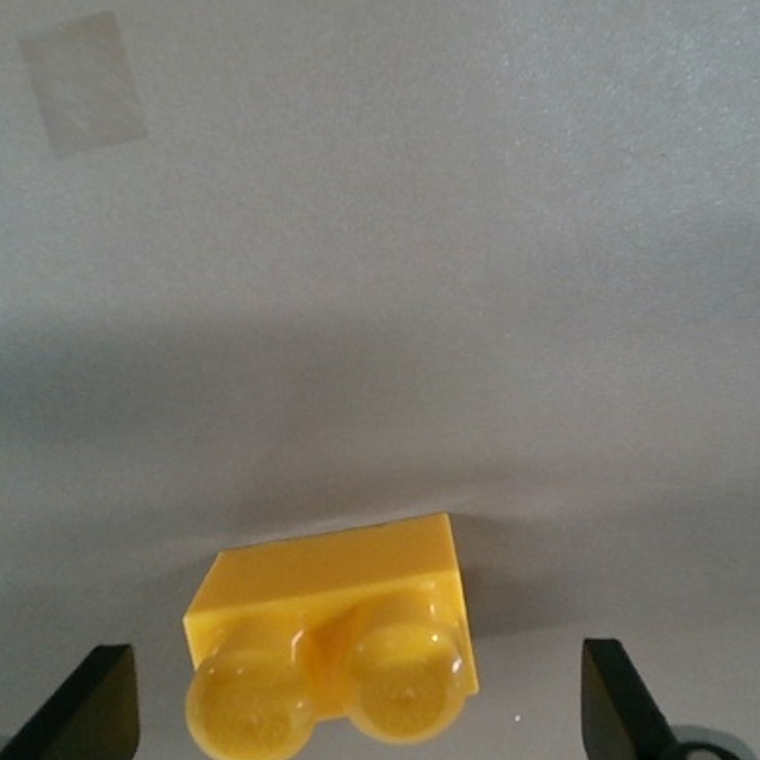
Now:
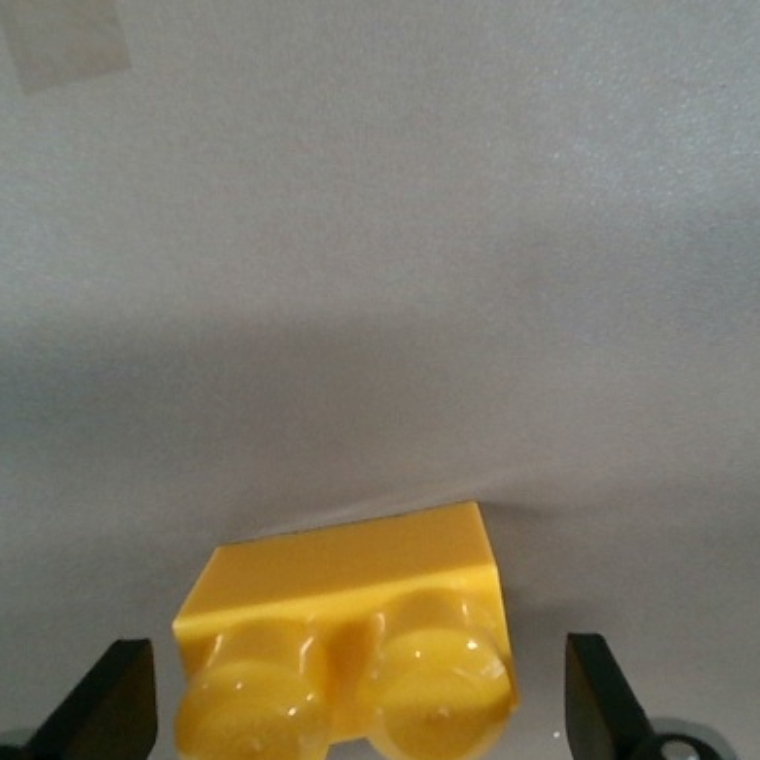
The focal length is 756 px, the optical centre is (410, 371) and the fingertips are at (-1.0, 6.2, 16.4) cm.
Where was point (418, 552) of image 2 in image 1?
[394, 558]
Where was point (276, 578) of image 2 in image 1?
[272, 579]
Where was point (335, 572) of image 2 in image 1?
[322, 575]
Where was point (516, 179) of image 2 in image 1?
[483, 234]
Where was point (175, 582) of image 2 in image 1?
[184, 581]
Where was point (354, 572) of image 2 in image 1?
[339, 575]
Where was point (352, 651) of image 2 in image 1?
[336, 642]
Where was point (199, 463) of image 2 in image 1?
[204, 477]
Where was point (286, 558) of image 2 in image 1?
[281, 562]
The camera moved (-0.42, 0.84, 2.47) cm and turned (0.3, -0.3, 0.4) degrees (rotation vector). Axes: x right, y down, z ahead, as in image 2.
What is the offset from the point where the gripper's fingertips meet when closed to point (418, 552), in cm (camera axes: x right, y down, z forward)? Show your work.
Same point in image 1: (394, 558)
Lens distortion: small
Corrected for the turn = (394, 558) rotated by (-0.3, 0.3, -0.4) degrees = (399, 562)
Parallax in x = 399 - 418 = -19 px
Pixels from centre = 399 - 410 = -11 px
Depth = (focal length * move right - pixels from centre * move ahead) / parallax = (756 * (-0.42) - (-11) * 2.47) / (-19) = (-317.52 - (-27.17)) / (-19) = -290.35 / (-19) = 15.3 cm
Right of the camera = (x - centre x) * depth / focal length = (418 - 410) * 15.3 / 756 = 0.2 cm
Down from the camera = (y - centre y) * depth / focal length = (552 - 371) * 15.3 / 756 = 3.7 cm
From the fingertips = (right, down, depth) - fingertips = (0.2, 3.7, 15.3) - (-1.0, 6.2, 16.4) = (1.2, -2.5, -1.1) cm
Is that point where the fingertips would close? no
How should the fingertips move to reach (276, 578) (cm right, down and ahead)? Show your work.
Same point in image 1: (272, 579)
Lens distortion: small
Corrected for the turn = (272, 579) rotated by (-0.3, 0.3, -0.4) degrees = (277, 584)
Parallax in y = 584 - 578 = 6 px, too small to triangulate
Depth: about 15.3 cm
Right of the camera = (x - centre x) * depth / focal length = (276 - 410) * 15.3 / 756 = -2.7 cm
Down from the camera = (y - centre y) * depth / focal length = (578 - 371) * 15.3 / 756 = 4.2 cm
From the fingertips = (right, down, depth) - fingertips = (-2.7, 4.2, 15.3) - (-1.0, 6.2, 16.4) = (-1.7, -2.0, -1.1) cm
Is that point where the fingertips would close? no
